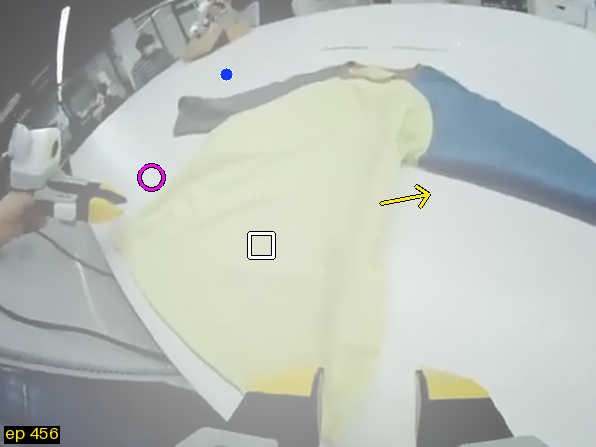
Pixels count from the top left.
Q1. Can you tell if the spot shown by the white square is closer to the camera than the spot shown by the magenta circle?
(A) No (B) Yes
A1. B

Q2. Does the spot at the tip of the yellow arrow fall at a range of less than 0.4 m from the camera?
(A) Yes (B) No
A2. A

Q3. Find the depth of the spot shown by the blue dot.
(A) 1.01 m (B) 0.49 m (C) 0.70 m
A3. C

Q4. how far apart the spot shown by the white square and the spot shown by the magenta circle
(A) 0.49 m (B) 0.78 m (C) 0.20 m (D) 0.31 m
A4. D

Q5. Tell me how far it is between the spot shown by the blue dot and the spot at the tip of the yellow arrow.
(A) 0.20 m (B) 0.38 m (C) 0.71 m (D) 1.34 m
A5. C

